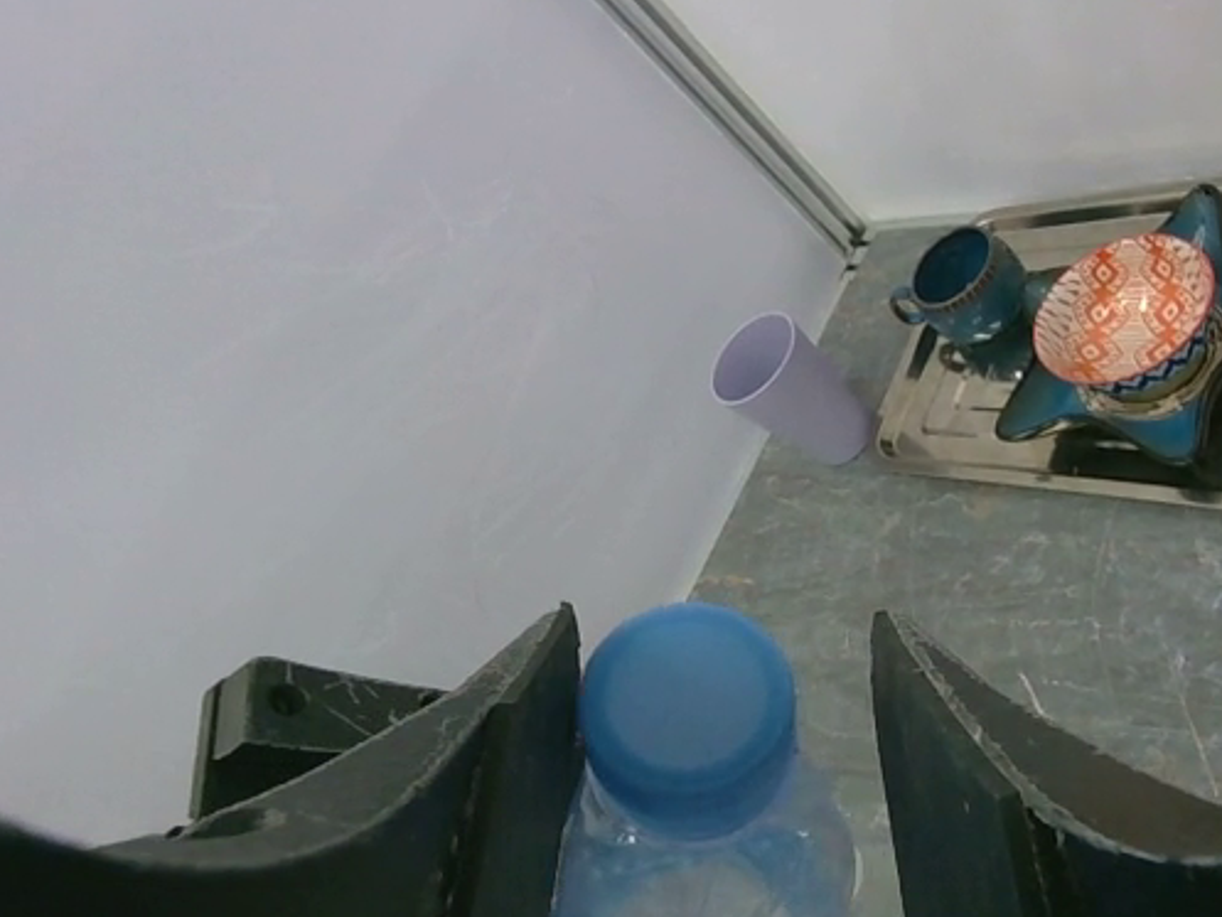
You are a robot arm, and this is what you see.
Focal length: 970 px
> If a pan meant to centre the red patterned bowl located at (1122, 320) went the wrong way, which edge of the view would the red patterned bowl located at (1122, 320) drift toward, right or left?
right
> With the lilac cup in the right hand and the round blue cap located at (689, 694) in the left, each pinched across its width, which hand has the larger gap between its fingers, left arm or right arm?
right arm
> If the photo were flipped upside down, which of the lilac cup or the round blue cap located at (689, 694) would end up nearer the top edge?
the round blue cap
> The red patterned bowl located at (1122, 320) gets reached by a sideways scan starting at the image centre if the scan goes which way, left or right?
right
